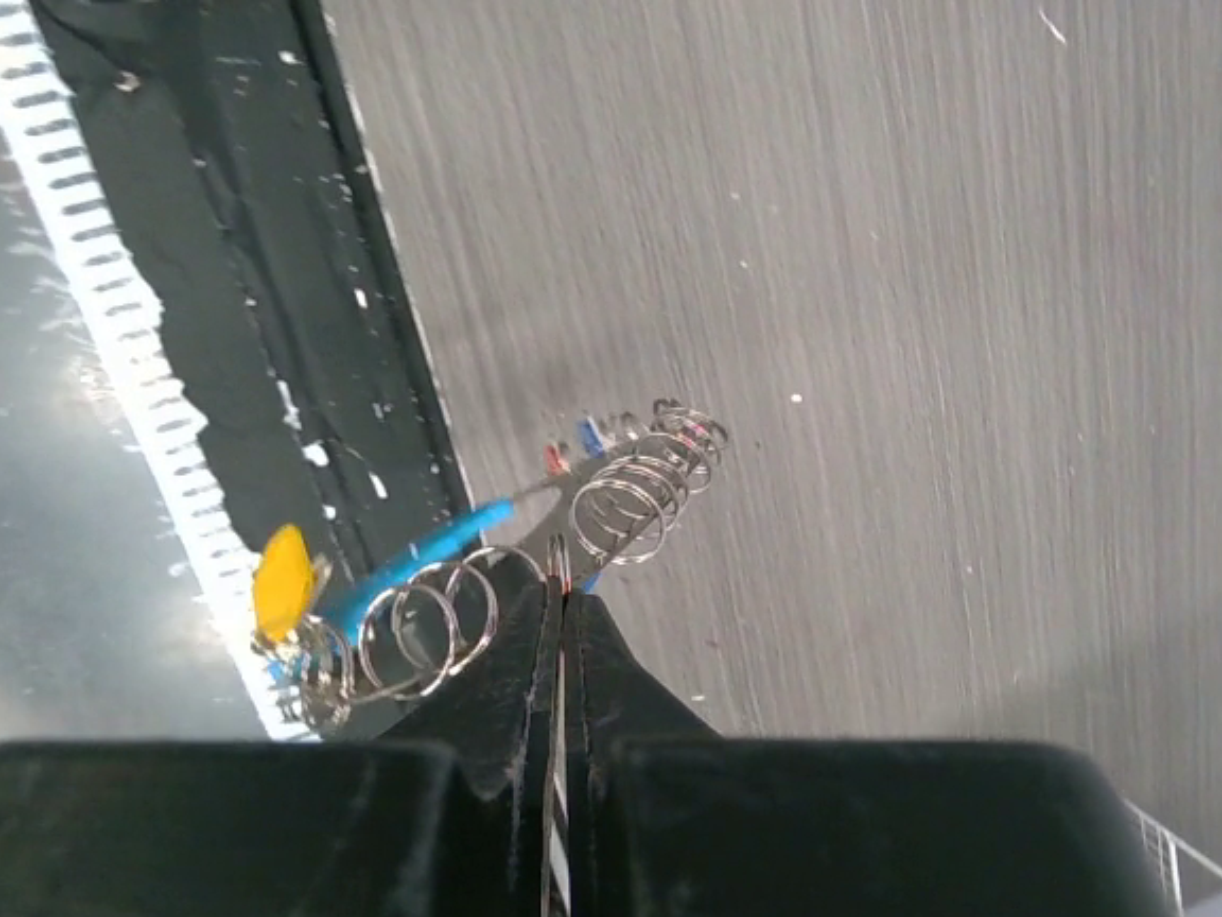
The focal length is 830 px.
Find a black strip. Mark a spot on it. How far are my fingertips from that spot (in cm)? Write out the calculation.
Where the fingertips would meet: pixel (560, 609), depth ~ 14.9 cm
Black strip: pixel (230, 160), depth ~ 36.2 cm
Ahead = object depth - fingertip depth = 36.2 - 14.9 = 21.3 cm
Right of the fingertips ~ -14.9 cm
Down from the fingertips ~ -17.1 cm
Total distance = sqrt(ahead**2 + right**2 + down**2) = sqrt(21.3**2 + (-14.9)**2 + (-17.1)**2) = 31.1 cm
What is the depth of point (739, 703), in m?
0.507
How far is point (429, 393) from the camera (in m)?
0.413
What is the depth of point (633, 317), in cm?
42.8
